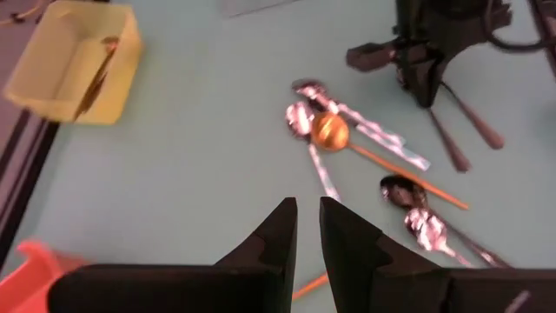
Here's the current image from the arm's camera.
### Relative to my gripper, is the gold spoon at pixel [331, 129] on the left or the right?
Right.

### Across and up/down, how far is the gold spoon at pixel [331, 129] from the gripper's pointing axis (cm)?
Right: 5.2 cm and down: 2.9 cm.

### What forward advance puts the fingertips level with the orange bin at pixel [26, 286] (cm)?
15.6 cm.

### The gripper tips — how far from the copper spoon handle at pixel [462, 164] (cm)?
30.9 cm.

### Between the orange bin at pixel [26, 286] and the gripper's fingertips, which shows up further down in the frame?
The orange bin at pixel [26, 286].

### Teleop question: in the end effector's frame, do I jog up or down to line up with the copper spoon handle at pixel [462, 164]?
Down.

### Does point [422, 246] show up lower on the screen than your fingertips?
Yes.

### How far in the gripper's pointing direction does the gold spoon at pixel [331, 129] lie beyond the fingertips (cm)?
24.7 cm.

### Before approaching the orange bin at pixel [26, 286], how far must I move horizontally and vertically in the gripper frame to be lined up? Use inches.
Left: 12.0 in and down: 7.6 in.

